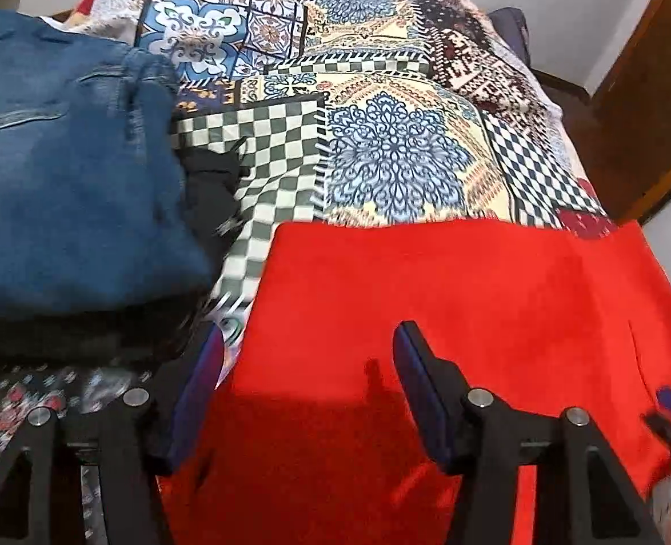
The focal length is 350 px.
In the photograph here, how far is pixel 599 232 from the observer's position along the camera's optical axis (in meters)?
0.331

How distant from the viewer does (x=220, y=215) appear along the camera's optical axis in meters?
0.224

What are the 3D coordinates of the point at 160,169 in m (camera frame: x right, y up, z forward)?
(-0.089, 0.051, 0.157)

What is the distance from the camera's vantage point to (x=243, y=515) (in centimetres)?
10.9

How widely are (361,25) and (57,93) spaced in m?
0.399

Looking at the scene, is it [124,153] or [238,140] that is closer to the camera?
[124,153]

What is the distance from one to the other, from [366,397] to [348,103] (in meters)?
0.245

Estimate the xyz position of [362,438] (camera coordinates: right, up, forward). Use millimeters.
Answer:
(12, -71, 138)

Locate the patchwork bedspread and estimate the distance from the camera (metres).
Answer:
[366,101], 0.285 metres

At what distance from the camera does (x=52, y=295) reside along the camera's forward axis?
113 millimetres

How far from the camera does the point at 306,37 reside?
0.406 metres

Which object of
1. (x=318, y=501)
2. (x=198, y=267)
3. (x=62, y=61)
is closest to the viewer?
(x=318, y=501)

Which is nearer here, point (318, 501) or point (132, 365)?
point (318, 501)

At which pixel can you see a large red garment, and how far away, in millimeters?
(450, 328), 197 millimeters

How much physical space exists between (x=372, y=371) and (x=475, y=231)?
14.1 centimetres

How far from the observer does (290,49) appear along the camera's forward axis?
1.299 feet

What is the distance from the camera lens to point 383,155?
26.3 centimetres

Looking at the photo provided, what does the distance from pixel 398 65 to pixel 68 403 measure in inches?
18.47

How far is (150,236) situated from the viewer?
0.125 m
